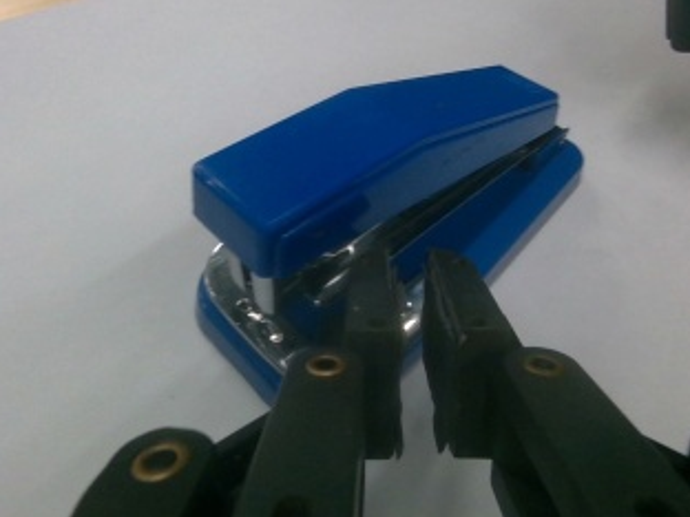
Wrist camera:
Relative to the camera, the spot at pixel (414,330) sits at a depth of 4 inches.
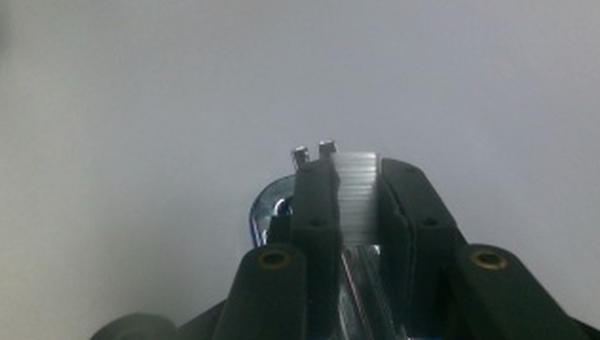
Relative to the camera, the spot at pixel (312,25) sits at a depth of 8 inches.
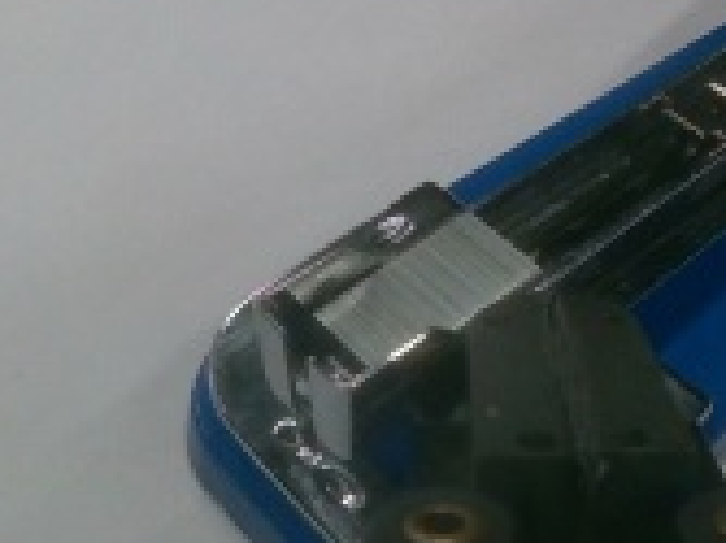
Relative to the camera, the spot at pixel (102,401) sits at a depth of 5 inches.
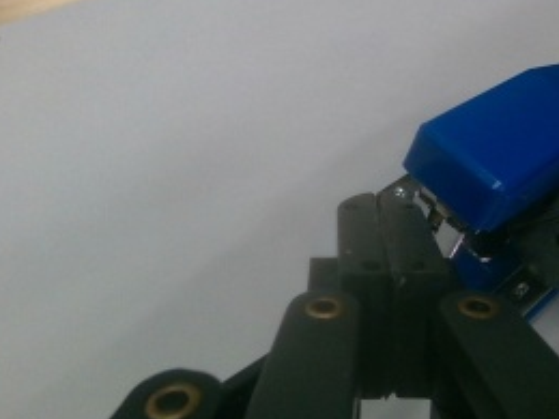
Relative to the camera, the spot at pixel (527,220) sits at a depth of 4 inches.
